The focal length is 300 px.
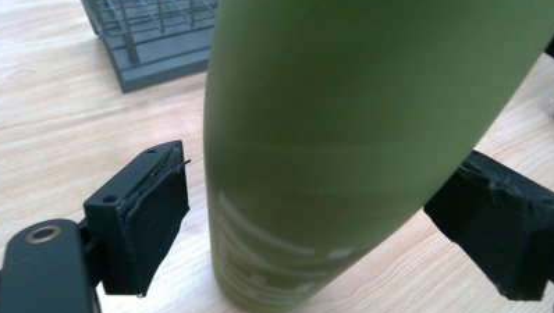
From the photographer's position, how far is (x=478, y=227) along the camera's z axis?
3.08 inches

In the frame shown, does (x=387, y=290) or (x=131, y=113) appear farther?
(x=131, y=113)

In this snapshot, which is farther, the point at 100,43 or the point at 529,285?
the point at 100,43

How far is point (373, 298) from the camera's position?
0.655 ft

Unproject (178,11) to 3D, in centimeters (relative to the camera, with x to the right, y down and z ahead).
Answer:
(-10.2, -15.1, 31.0)

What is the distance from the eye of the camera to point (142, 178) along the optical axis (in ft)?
0.25

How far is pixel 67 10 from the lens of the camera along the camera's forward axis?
0.33m

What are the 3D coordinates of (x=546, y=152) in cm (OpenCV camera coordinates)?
(27.1, -0.4, 30.3)

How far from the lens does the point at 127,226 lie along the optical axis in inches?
2.68

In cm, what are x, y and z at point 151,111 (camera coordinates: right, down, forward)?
(-11.0, -3.9, 26.3)

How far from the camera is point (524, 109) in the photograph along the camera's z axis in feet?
1.11

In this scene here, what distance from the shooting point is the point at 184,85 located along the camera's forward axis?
11.29 inches

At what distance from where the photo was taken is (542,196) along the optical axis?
67mm

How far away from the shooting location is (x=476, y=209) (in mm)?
78

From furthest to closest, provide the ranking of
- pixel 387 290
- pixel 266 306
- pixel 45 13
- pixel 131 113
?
pixel 45 13, pixel 131 113, pixel 387 290, pixel 266 306

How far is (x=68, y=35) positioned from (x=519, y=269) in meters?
0.39

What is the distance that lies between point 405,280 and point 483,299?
0.06 meters

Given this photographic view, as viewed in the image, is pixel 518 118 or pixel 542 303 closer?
pixel 542 303

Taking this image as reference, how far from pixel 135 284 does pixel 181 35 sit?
0.903 ft

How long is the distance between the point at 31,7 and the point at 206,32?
0.20 metres

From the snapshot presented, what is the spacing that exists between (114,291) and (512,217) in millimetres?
96

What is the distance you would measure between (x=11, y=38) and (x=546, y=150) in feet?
1.79

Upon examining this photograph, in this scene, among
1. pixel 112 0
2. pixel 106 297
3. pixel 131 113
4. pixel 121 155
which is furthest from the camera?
pixel 112 0
